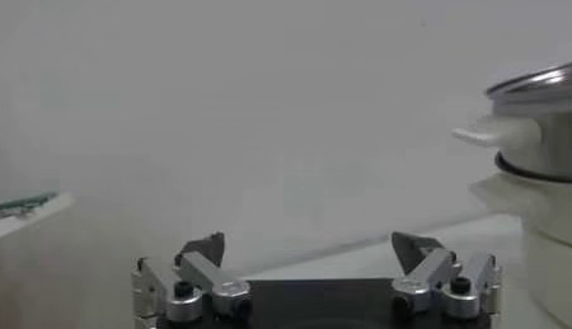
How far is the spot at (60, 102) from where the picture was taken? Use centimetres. I'd say 70.6 centimetres.
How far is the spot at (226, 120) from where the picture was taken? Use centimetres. I'd say 68.8 centimetres.
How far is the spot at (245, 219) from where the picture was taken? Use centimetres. I'd say 71.3 centimetres.
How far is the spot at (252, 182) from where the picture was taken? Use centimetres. I'd say 70.2 centimetres.
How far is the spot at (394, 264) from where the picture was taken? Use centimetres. I'd say 59.9 centimetres.
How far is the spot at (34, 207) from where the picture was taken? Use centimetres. I'd say 51.3 centimetres.
